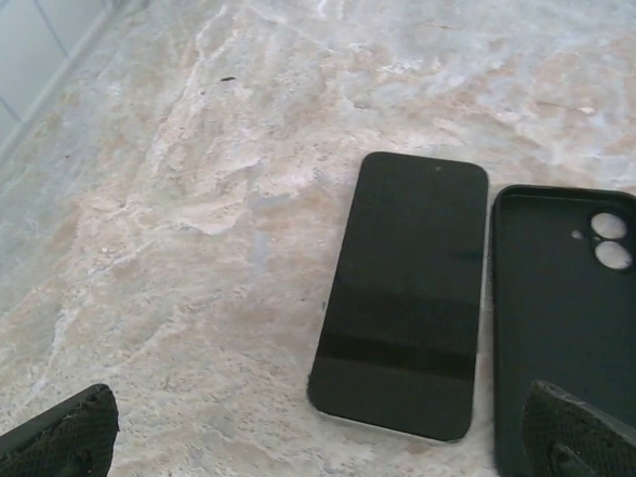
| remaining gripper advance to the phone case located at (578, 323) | 3.5 inches |
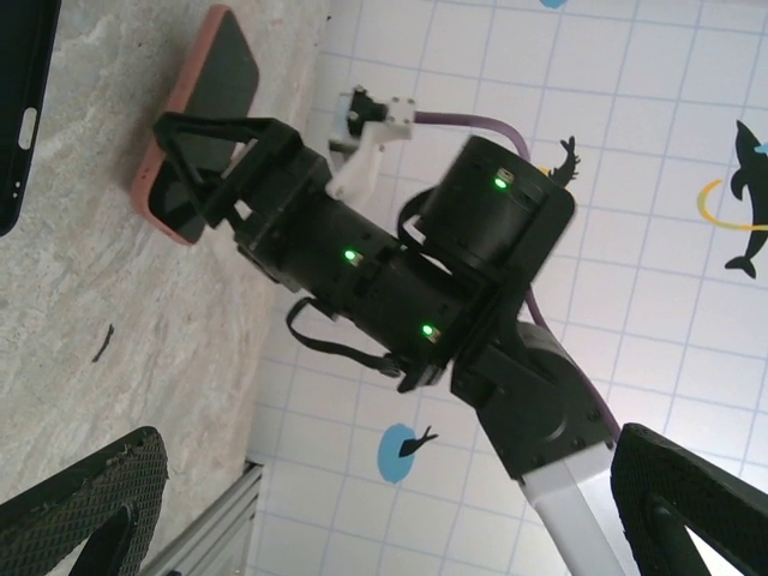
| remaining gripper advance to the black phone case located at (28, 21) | 6.5 inches |
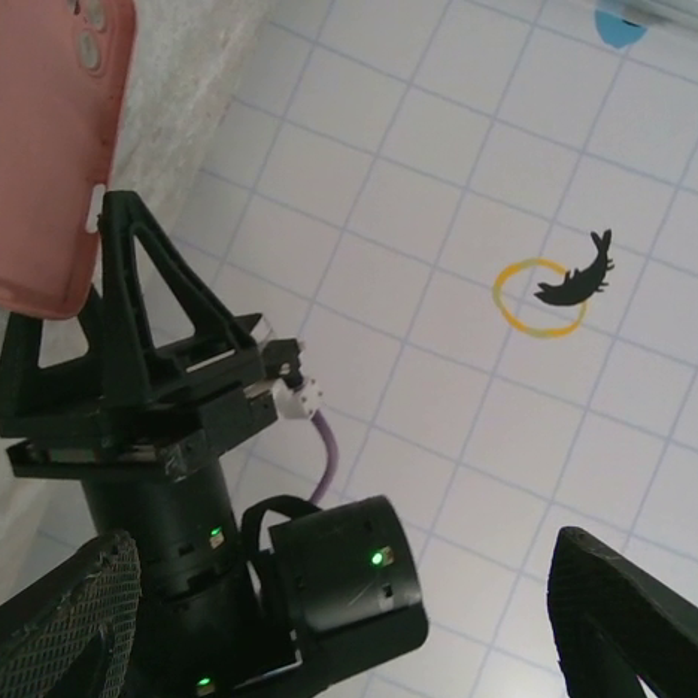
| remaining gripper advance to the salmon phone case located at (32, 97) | 6.6 inches |
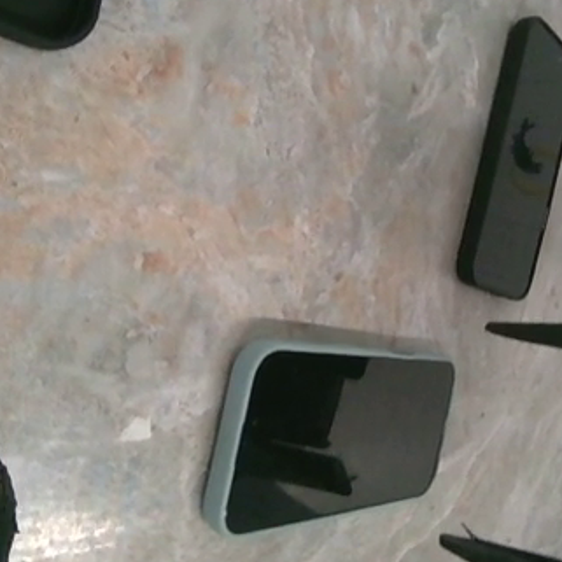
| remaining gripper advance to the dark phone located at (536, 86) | 12.1 inches |
